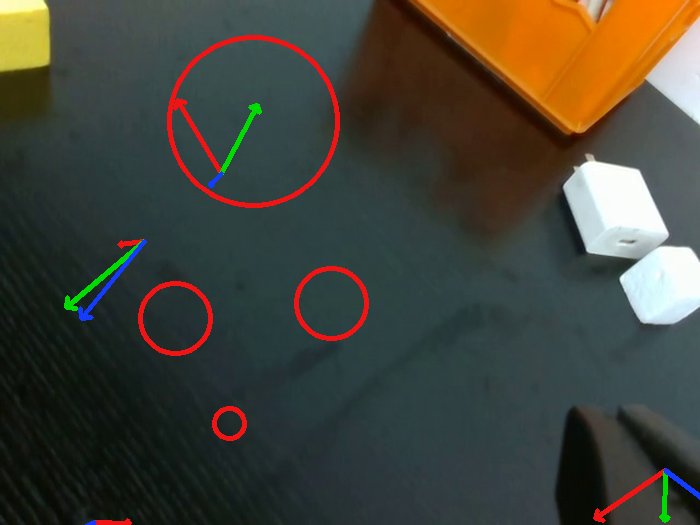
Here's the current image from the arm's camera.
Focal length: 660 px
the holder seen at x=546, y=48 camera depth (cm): 45.3
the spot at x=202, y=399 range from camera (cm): 27.2
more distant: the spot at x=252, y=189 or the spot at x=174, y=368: spot at x=252, y=189
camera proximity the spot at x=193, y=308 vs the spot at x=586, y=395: spot at x=193, y=308
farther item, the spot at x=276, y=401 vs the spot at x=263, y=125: spot at x=263, y=125
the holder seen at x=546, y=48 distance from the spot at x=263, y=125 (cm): 21.0
